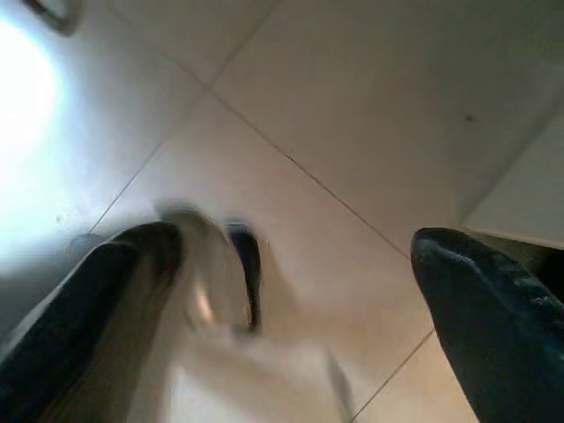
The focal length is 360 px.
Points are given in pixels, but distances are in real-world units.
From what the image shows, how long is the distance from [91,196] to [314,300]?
44.2 centimetres

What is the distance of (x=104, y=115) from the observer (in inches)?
24.78

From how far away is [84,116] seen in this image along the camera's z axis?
0.632 metres

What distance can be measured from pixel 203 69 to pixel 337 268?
0.418 m

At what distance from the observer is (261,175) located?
0.622 m

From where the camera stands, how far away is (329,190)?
24.51 inches

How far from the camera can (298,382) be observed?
0.651 metres

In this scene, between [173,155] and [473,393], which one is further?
[173,155]

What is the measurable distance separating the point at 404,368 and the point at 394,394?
0.170 ft

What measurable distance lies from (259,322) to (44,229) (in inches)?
16.79

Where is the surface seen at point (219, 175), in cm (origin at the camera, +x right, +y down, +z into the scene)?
(-10.9, -5.5, 62.3)

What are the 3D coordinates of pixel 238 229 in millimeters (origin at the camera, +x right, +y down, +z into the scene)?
(-77, 39, 628)

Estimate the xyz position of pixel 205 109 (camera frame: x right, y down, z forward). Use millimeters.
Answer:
(-133, -169, 618)

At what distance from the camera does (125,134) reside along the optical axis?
0.629 meters

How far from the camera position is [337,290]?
2.082 ft

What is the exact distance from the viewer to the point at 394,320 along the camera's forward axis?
2.084 ft

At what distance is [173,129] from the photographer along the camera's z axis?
2.043 ft

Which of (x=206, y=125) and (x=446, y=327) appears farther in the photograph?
(x=206, y=125)

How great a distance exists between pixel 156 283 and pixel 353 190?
562mm

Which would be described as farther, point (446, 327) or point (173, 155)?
point (173, 155)

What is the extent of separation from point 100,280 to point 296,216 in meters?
0.564
